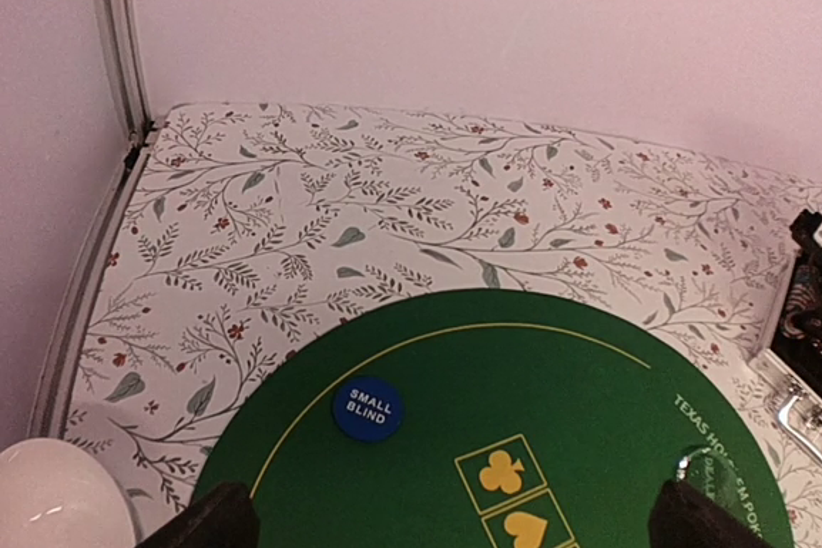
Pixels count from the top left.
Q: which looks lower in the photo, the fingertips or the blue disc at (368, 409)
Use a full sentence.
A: In the photo, the fingertips appear lower than the blue disc at (368, 409).
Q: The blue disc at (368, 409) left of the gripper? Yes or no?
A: yes
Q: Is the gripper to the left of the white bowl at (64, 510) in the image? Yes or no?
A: no
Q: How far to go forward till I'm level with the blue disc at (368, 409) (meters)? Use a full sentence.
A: The approach depth from the fingertips to the blue disc at (368, 409) is about 0.188 meters.
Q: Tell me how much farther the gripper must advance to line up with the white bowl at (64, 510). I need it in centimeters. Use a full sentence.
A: Along the gripper's pointing direction, the white bowl at (64, 510) lies ahead of the fingertips by 5.9 centimeters.
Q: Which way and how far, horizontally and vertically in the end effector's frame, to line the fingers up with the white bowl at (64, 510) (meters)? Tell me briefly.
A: Move 0.238 meters left and 0.136 meters down.
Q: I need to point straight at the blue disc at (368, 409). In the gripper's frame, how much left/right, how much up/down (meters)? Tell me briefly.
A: The gripper should go 0.059 meters left and 0.140 meters down.
